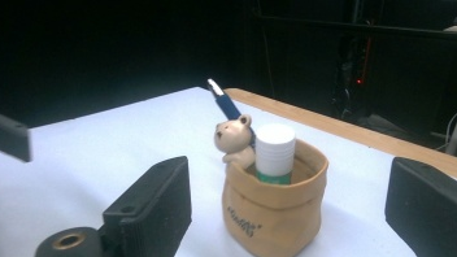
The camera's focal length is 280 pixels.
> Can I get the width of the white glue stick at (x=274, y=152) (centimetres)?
2.4 centimetres
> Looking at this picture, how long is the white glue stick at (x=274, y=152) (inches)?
1.6 inches
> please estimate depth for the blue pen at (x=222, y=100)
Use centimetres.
21.9 centimetres
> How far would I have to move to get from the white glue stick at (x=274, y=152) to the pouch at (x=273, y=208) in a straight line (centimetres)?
4.0 centimetres
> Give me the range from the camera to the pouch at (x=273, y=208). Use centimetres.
19.0 centimetres
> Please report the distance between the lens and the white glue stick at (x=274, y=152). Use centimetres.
17.6 centimetres
